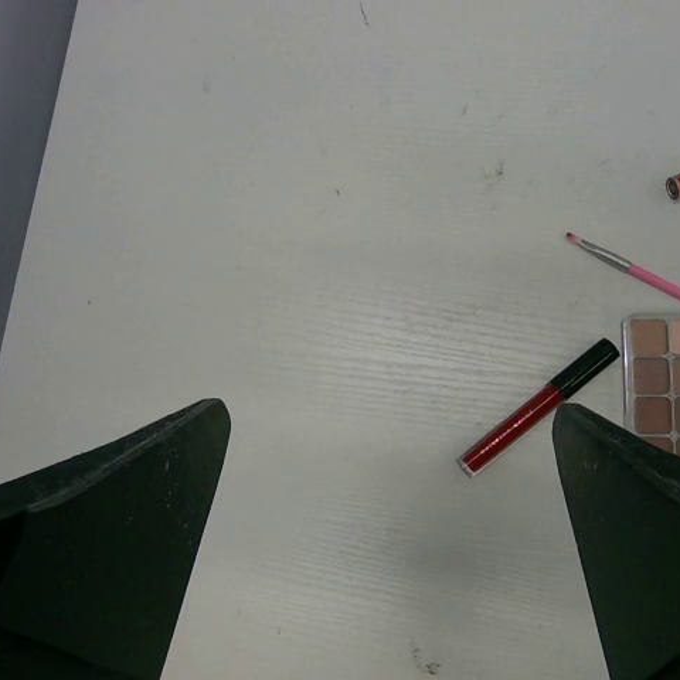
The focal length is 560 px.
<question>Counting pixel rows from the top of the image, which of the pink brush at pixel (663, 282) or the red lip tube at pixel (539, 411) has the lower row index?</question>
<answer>the pink brush</answer>
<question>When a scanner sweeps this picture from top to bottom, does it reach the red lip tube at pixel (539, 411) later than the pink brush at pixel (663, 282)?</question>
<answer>yes</answer>
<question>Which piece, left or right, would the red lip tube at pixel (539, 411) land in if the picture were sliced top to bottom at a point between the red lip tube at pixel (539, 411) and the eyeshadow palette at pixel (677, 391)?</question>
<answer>left</answer>
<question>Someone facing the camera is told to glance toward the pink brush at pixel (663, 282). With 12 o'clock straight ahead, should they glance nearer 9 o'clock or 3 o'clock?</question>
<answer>9 o'clock</answer>
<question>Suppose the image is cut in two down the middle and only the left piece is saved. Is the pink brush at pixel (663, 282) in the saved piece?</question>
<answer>no</answer>
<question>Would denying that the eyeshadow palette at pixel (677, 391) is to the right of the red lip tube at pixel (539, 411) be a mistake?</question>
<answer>yes</answer>
